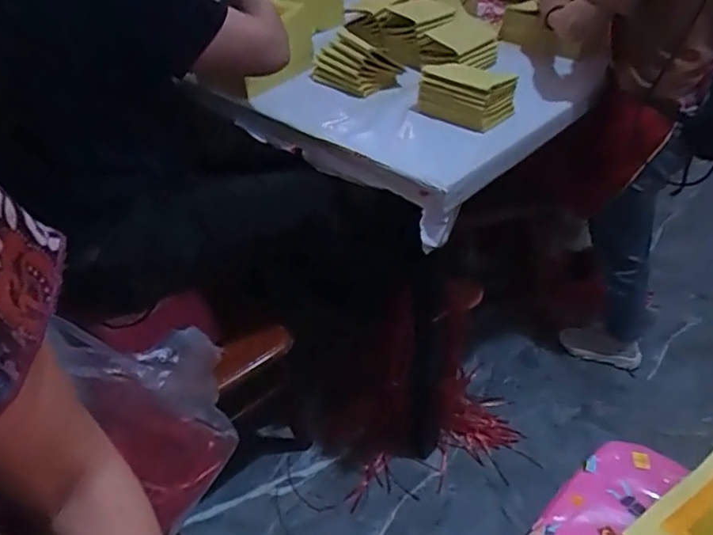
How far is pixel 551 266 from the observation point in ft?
5.742

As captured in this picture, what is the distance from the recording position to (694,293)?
1.848m

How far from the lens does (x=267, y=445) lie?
5.225 ft

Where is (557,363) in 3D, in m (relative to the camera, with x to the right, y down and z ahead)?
(0.599, 0.286, 1.724)

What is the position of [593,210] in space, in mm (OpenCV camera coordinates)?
(586, -140, 1429)

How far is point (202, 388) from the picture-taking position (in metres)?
1.021

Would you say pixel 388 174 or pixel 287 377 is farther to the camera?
pixel 287 377

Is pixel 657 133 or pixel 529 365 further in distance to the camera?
pixel 529 365

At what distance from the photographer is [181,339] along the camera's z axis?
3.423 ft

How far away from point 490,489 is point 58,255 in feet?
4.476

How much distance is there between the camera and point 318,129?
4.124ft

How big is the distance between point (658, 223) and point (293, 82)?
61.82 inches

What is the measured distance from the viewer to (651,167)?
3.988ft

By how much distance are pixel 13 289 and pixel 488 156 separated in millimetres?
935

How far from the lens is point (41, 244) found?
0.267 metres

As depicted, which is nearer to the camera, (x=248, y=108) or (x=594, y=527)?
(x=594, y=527)

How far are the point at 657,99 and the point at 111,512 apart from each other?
1.186 m

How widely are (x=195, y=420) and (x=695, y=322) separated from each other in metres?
1.539

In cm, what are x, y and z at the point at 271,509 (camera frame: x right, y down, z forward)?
(-20.3, 58.4, 143.9)

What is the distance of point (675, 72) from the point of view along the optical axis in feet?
3.545

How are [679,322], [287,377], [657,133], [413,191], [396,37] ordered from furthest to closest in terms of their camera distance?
[679,322] > [287,377] > [396,37] > [657,133] > [413,191]

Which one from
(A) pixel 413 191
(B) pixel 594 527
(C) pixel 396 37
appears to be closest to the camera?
(B) pixel 594 527

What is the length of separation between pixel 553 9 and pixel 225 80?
0.732m
